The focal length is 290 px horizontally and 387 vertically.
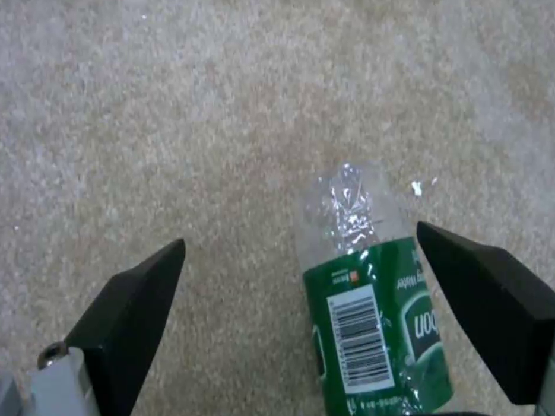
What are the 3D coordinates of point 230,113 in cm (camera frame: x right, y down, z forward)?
(-3.3, -4.9, 20.4)

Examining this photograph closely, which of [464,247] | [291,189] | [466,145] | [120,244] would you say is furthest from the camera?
[466,145]

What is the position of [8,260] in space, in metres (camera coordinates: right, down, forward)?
(-0.138, 0.020, 0.149)

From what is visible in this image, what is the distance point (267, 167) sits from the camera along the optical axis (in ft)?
0.650

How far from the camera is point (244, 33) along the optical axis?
228mm

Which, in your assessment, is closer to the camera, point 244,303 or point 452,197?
point 244,303

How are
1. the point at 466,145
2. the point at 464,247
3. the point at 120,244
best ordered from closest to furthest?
1. the point at 464,247
2. the point at 120,244
3. the point at 466,145

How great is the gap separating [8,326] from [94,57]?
0.424 ft

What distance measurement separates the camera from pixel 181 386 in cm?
15.0

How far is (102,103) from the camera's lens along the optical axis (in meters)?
0.185

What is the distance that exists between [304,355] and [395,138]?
0.145m

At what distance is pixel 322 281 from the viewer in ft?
0.429

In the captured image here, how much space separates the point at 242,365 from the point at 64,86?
0.555 feet

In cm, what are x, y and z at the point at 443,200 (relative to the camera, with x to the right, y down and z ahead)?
(12.7, -0.4, 22.3)

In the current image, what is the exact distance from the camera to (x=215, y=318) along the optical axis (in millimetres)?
163

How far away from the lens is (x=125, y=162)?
17.8 cm

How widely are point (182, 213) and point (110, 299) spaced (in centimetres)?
9.4

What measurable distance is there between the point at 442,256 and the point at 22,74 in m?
0.243

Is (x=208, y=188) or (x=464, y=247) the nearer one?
(x=464, y=247)

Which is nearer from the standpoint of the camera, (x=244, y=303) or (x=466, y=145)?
(x=244, y=303)

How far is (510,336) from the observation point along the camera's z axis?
7.9 cm

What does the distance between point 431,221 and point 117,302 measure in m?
0.208

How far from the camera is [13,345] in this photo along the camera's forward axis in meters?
0.139
